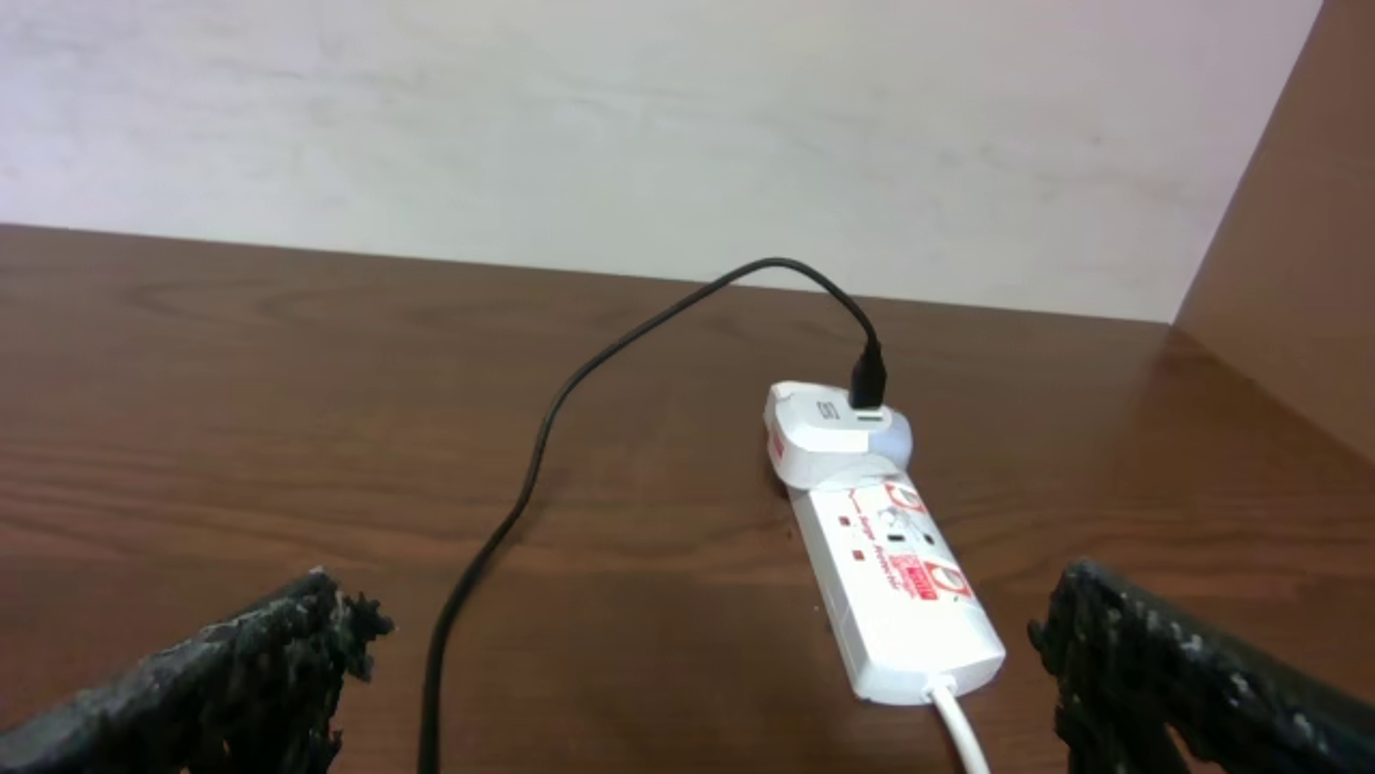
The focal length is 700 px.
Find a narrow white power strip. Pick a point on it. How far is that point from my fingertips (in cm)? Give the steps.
Where the fingertips would meet: at (679, 640), depth ≈ 9.5 cm
Narrow white power strip: at (918, 641), depth ≈ 27.9 cm
Ahead = object depth - fingertip depth = 27.9 - 9.5 = 18.4 cm
Right of the fingertips ≈ 9.5 cm
Down from the fingertips ≈ 6.9 cm
Total distance = sqrt(ahead^2 + right^2 + down^2) = sqrt(18.4^2 + 9.5^2 + 6.9^2) = 21.8 cm
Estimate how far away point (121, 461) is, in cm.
34.3
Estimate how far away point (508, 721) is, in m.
0.255
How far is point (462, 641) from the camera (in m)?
0.281
